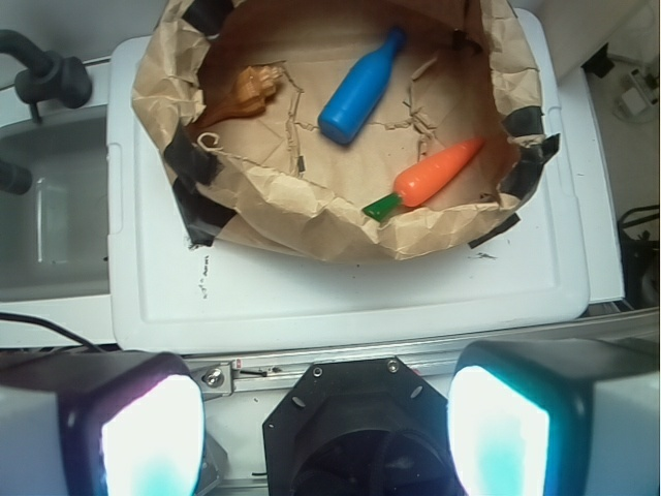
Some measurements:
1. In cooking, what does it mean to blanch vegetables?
It means boiling them briefly and then cooling them quickly in ice water.
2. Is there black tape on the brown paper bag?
Yes, there are pieces of black tape around the bag's rim.
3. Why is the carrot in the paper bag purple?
The carrot isn't purple; it's orange with a green top.
4. Give the 3D distance separating the spot at <340, 296> and the spot at <354, 286>.
1.4 cm
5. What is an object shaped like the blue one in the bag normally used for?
It is shaped like a bottle, which is normally used for holding liquids.
6. Tell me the distance from the viewpoint to the spot at <310, 26>.
28.8 cm
